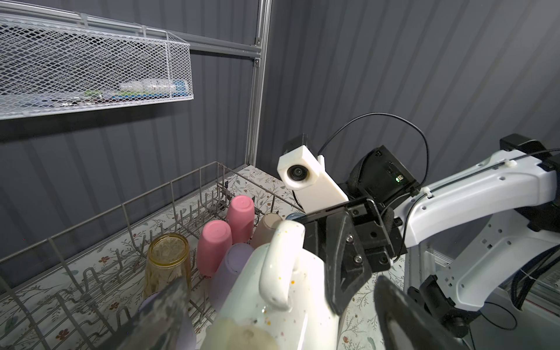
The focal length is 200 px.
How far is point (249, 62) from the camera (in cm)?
75.1
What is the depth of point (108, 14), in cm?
38.5
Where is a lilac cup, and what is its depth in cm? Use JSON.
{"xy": [240, 252], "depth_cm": 36.1}
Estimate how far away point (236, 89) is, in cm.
74.9
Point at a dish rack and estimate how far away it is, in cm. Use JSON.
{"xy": [59, 310], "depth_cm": 38.5}
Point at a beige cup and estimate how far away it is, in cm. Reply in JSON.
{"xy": [271, 220], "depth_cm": 46.8}
